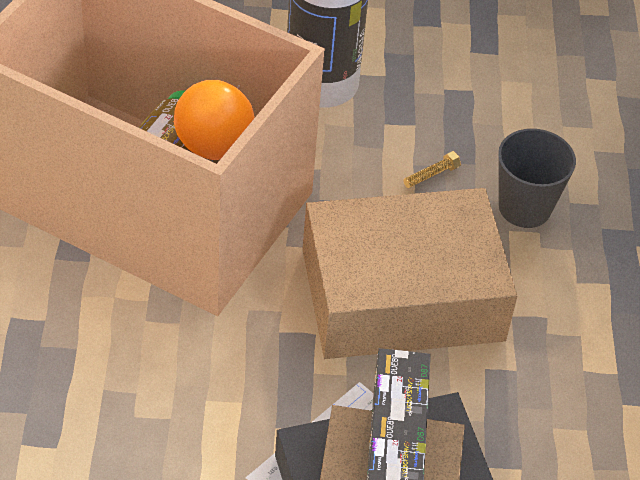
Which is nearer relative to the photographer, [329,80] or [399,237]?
[399,237]

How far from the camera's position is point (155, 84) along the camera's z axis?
1.781 m

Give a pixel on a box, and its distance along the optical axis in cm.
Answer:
(407, 272), 162.5 cm

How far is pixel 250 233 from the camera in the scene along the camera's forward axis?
1656 mm

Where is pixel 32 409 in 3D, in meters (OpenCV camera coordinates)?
(-0.282, 0.166, 1.590)

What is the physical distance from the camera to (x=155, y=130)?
1661 mm

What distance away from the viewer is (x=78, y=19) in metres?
1.759

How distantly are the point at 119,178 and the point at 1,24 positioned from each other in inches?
7.78

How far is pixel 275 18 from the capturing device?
6.443 ft

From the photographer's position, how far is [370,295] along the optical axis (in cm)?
160.4

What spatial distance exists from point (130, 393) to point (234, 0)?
586mm

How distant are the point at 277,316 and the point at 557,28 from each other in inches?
22.22

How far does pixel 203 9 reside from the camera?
1.656 metres

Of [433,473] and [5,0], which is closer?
[433,473]

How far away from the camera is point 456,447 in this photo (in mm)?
1473

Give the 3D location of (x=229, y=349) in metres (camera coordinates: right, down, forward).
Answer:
(-0.092, 0.112, 1.649)

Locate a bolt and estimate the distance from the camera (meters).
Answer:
[434,169], 1.803 meters

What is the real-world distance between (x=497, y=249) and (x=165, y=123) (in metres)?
0.364

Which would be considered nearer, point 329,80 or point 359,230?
point 359,230
